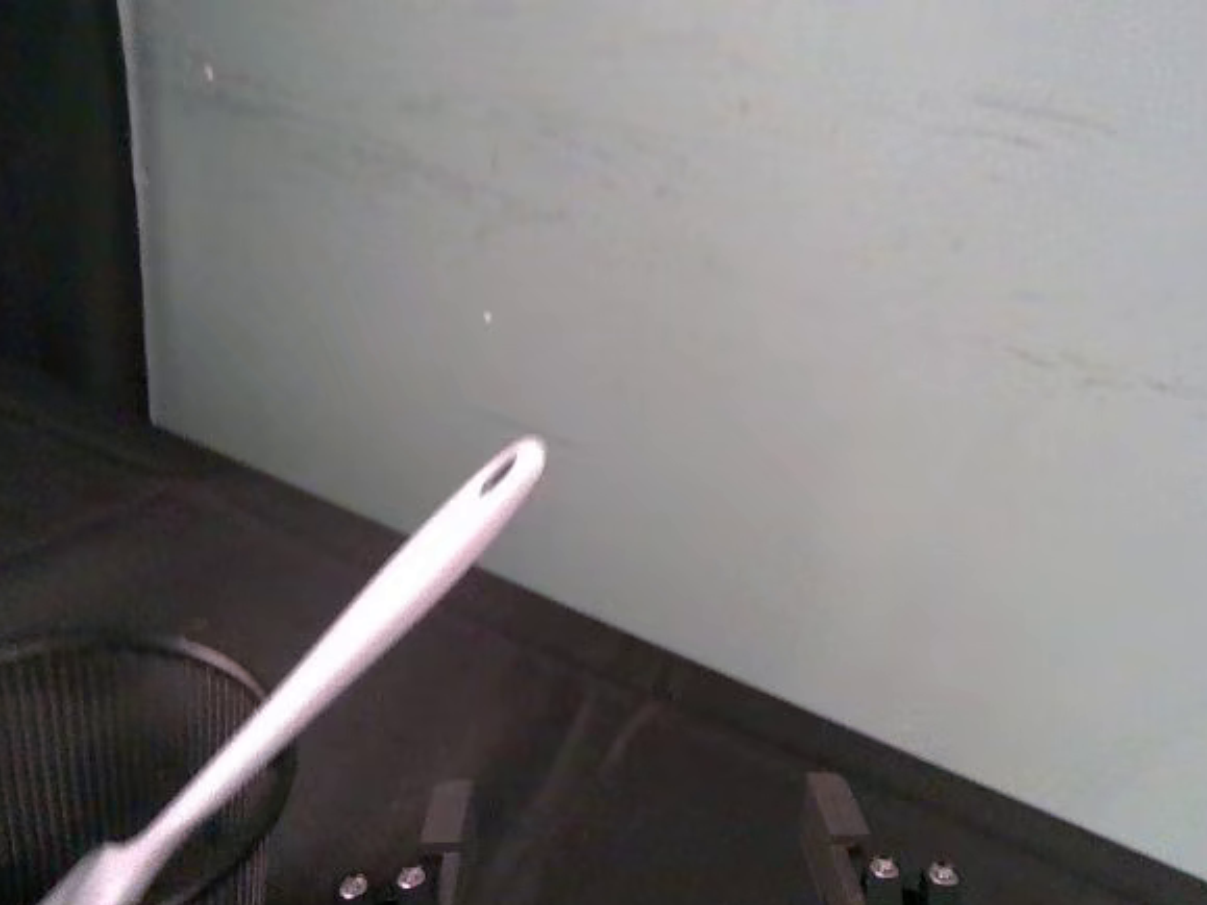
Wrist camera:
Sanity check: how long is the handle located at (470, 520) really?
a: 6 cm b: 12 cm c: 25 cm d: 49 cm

b

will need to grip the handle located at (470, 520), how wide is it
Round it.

1 cm

